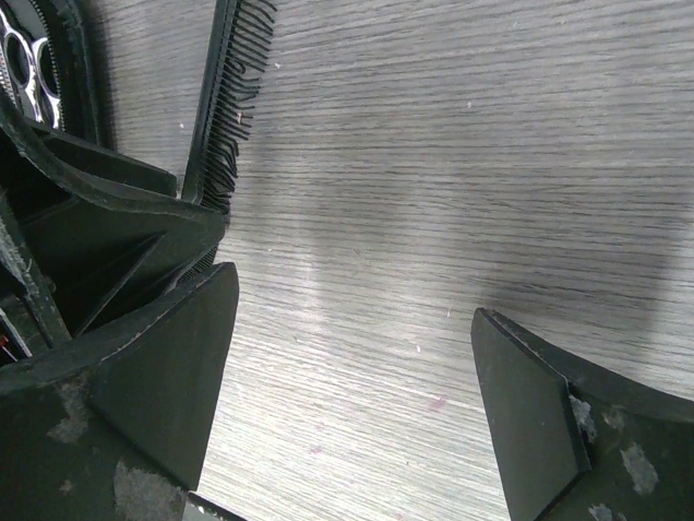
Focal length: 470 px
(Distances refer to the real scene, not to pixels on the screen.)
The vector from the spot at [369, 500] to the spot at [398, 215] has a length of 131 millimetres.
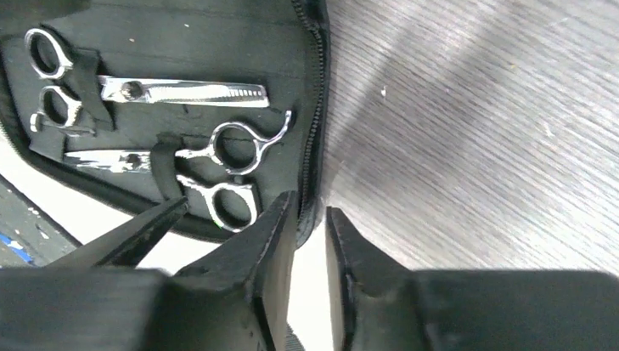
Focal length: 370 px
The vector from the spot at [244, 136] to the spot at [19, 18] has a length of 89 millimetres.
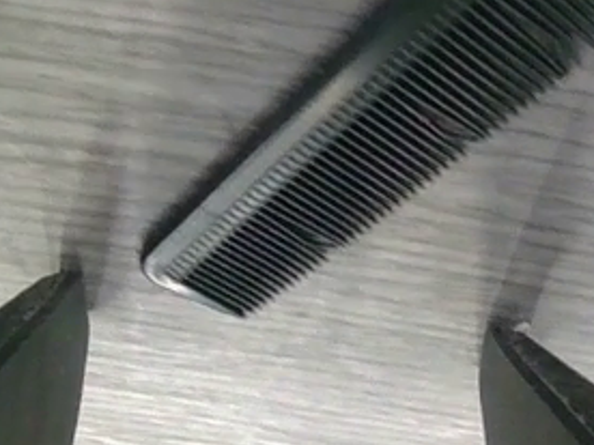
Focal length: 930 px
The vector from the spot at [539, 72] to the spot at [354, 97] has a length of 24 millimetres.
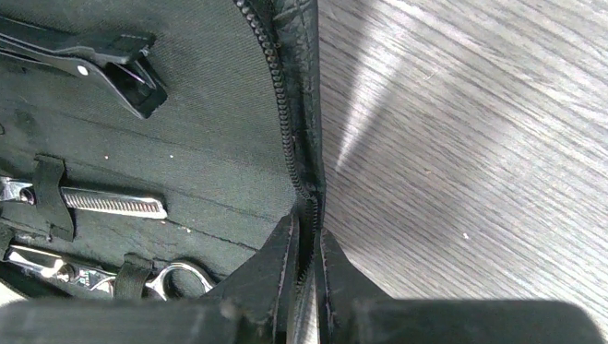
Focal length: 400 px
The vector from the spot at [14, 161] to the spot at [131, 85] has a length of 97 millimetres.
